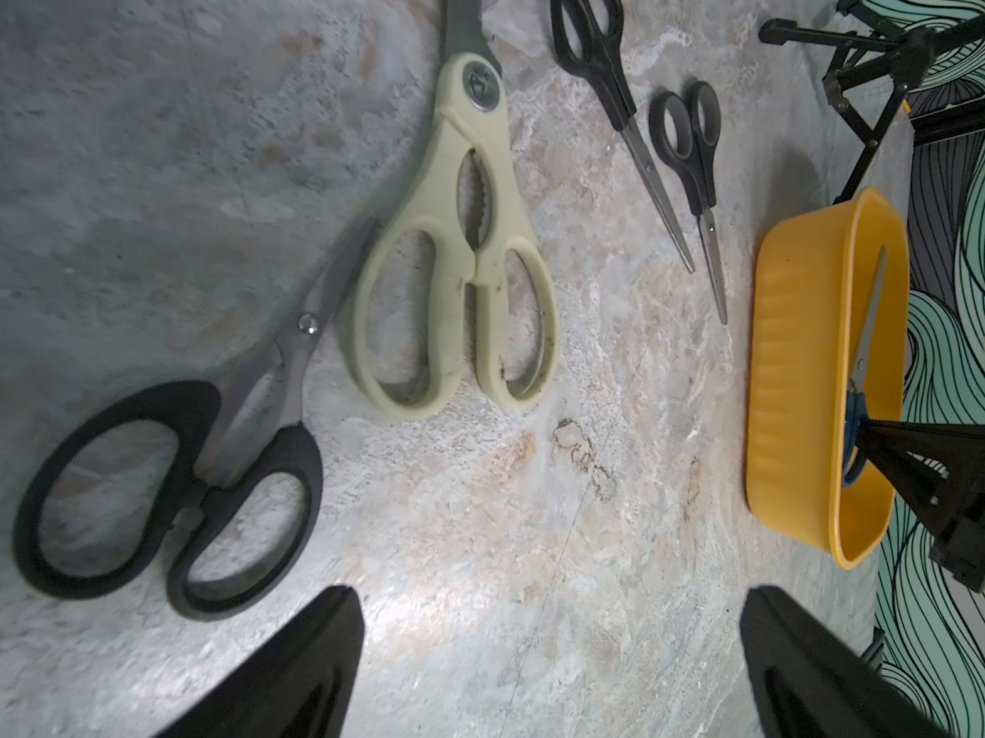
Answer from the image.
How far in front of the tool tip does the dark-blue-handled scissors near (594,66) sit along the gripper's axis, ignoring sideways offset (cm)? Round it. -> That'd be 17 centimeters.
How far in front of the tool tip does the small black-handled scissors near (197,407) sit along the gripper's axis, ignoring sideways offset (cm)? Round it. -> That'd be 3 centimeters.
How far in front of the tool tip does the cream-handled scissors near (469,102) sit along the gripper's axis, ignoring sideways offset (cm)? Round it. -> That'd be 11 centimeters.
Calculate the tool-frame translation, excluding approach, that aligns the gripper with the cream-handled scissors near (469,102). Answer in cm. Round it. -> The sideways and vertical offset from the gripper's axis to the cream-handled scissors near (469,102) is 3 centimeters to the left and 10 centimeters up.
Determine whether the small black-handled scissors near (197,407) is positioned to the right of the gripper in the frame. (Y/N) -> N.
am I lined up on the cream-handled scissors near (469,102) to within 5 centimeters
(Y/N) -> N.
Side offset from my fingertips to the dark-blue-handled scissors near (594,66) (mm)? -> It's 20 millimeters to the right.
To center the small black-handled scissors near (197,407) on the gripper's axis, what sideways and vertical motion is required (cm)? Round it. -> It's 9 centimeters to the left and 3 centimeters up in the gripper's frame.
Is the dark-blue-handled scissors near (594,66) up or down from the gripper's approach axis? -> To aim directly at the dark-blue-handled scissors near (594,66), the end effector must shift, in its own frame, up.
